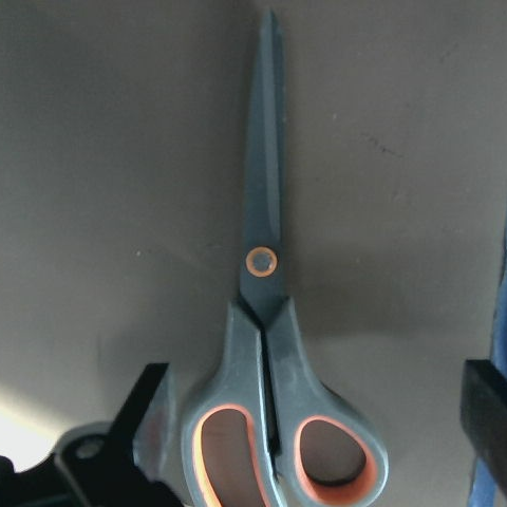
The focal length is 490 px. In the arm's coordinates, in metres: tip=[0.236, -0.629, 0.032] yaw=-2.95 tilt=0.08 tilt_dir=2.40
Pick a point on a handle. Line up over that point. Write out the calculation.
Handle: pixel (235, 388)
Going straight down, the gripper lands at: (310, 334)
Gap right in the image ≈ -0.028 m
Gap up in the image ≈ -0.015 m
Image right, in the arm's axes = (cos(yaw), sin(yaw)) = (cos(-2.95), sin(-2.95)) = (-0.982, -0.190)
Image up, in the arm's axes = (-sin(yaw), cos(yaw)) = (0.190, -0.982)
Move = gap right · image right + gap up · image up = -0.028 · (-0.982, -0.190) + (-0.015) · (0.190, -0.982) = (0.025, 0.020) m
New position = tip + move = (0.236, -0.629) + (0.025, 0.020) = (0.261, -0.609) m
Distance to move = √(0.025² + 0.020²) = 0.032 m
Already lined up (within 0.02 m)? 0.032 ≥ 0.02, so no
